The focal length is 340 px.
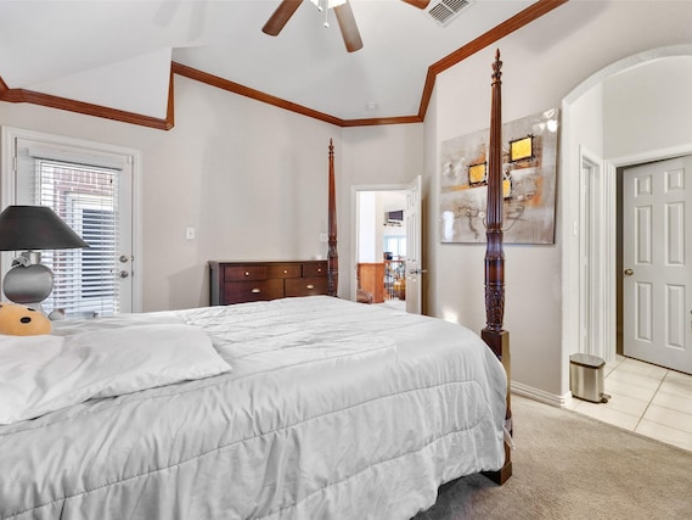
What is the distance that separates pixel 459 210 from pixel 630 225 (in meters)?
2.03

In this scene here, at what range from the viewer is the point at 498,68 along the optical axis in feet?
5.71

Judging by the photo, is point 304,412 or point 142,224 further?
point 142,224

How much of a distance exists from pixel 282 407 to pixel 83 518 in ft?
1.51

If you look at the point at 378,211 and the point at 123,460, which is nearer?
the point at 123,460

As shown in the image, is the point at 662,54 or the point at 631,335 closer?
the point at 662,54

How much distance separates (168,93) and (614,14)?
11.4ft

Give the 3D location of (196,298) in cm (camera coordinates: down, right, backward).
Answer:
(39, -151, -344)

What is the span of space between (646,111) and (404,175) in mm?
2455

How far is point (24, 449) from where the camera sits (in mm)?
680

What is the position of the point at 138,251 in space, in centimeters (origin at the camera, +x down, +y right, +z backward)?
(-8, -189, -309)

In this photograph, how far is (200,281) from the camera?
11.3ft

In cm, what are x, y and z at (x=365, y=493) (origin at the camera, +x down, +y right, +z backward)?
(75, 6, -109)

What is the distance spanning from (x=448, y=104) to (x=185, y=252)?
2.97m

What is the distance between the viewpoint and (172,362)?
960 millimetres

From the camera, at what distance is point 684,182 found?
3.20 meters

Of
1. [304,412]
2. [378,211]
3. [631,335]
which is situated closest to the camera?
[304,412]

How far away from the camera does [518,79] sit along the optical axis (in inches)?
108

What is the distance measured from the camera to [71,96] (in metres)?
2.75

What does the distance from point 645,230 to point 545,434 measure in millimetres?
2698

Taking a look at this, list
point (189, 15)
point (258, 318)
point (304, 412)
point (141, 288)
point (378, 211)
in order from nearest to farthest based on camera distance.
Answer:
point (304, 412), point (258, 318), point (189, 15), point (141, 288), point (378, 211)

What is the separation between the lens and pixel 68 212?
2793mm

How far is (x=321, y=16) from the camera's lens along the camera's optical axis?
2673 mm
